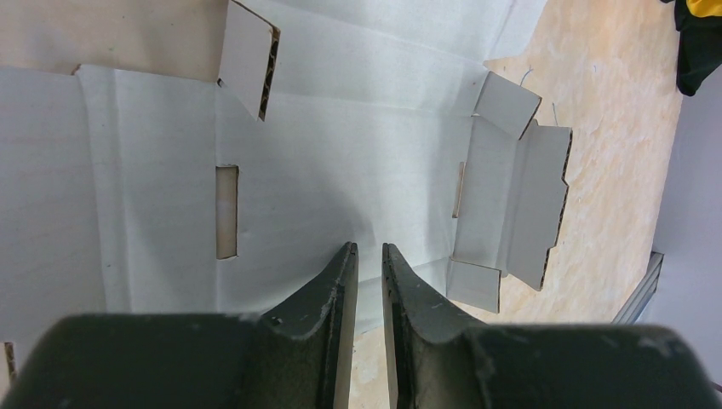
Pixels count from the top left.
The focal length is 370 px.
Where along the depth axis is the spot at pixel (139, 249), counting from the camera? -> Around 9.9 centimeters
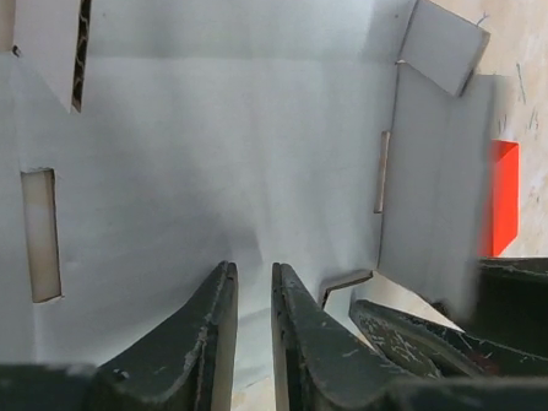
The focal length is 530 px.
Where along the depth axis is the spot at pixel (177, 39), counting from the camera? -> Around 12.2 centimeters
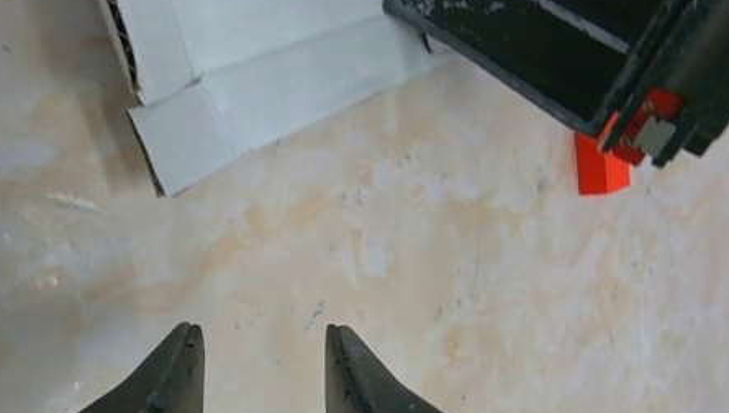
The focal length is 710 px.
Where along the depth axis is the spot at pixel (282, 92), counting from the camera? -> Around 20.2 centimeters
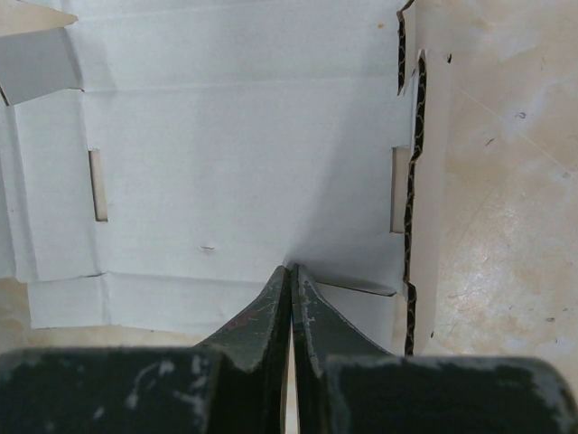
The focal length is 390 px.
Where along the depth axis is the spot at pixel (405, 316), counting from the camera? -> Around 13.9 centimeters
